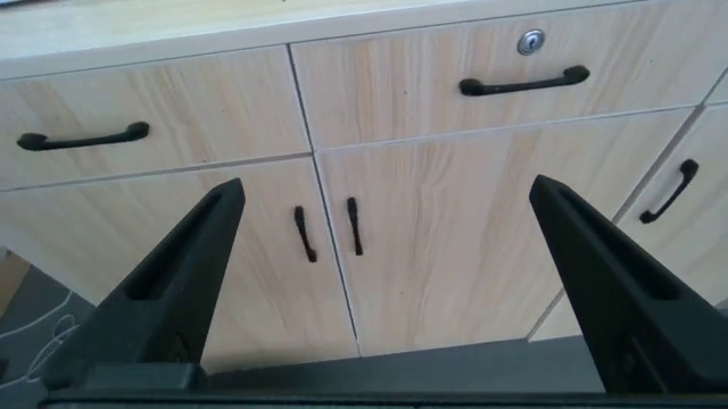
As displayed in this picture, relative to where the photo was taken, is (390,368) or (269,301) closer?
(269,301)

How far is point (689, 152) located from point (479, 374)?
2.386 ft

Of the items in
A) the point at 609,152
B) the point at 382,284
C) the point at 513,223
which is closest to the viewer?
the point at 609,152

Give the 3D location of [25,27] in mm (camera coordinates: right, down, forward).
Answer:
(-316, -165, 348)

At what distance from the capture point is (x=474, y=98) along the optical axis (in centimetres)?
42.3

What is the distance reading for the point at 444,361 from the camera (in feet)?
3.439

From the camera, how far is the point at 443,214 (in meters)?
0.600

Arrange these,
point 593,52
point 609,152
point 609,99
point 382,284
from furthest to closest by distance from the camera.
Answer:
point 382,284
point 609,152
point 609,99
point 593,52

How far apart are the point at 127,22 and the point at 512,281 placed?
816mm

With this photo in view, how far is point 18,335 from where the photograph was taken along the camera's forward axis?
119.8 centimetres

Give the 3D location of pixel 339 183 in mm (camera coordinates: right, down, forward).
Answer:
(-31, -26, 498)

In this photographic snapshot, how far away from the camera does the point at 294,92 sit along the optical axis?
0.376 m

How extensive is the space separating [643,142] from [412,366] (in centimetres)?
82.6

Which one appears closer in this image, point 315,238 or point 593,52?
point 593,52

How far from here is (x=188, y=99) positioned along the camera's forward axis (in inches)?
14.42

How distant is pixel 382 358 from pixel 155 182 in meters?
0.877

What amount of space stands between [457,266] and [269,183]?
452 mm

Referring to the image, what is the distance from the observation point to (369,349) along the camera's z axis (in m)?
1.092

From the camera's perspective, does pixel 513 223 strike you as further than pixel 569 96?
Yes

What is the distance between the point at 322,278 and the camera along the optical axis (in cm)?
72.0

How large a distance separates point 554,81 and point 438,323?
2.462ft

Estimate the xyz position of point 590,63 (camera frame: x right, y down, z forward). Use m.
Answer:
(0.251, -0.155, 0.407)

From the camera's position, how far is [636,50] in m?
0.402
